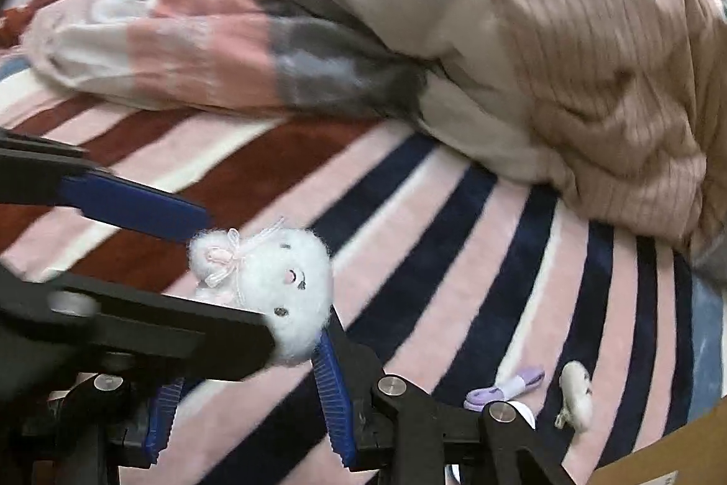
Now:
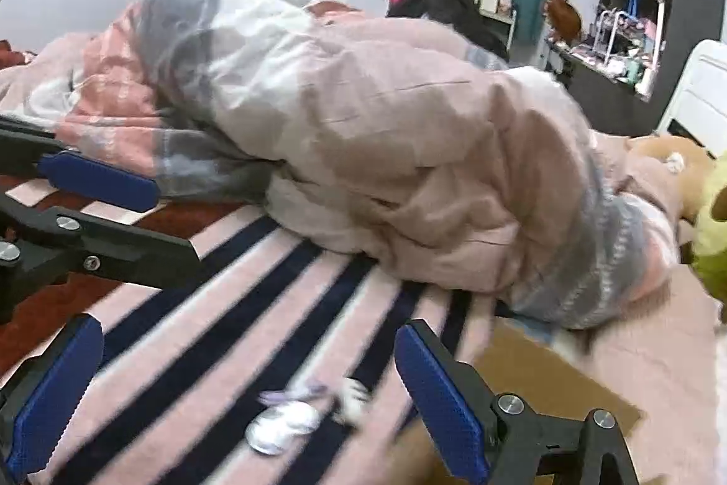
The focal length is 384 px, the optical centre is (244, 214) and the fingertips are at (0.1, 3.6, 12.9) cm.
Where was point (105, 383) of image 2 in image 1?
[220, 394]
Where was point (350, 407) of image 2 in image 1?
[578, 404]
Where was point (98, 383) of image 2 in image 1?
[208, 396]
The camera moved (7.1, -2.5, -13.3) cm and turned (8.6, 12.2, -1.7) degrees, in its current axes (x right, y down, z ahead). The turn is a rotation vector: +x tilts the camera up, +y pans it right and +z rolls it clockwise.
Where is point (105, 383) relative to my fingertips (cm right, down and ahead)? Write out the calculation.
Same point in image 1: (220, 394)
Lens distortion: too large to triangulate
Estimated depth ≈ 30.9 cm
Right of the camera ≈ -12.6 cm
Down from the camera ≈ 15.3 cm
Offset = (right, down, depth) - fingertips = (-12.6, 15.3, 30.9) - (0.1, 3.6, 12.9) = (-12.7, 11.7, 18.0) cm
Would closing now pinch that exact spot? no
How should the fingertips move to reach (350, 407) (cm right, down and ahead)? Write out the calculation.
Same point in image 1: (578, 404)
Lens distortion: too large to triangulate
Estimated depth ≈ 28.6 cm
Right of the camera ≈ 8.9 cm
Down from the camera ≈ 16.3 cm
Offset = (right, down, depth) - fingertips = (8.9, 16.3, 28.6) - (0.1, 3.6, 12.9) = (8.8, 12.7, 15.7) cm
Would closing now pinch that exact spot? no
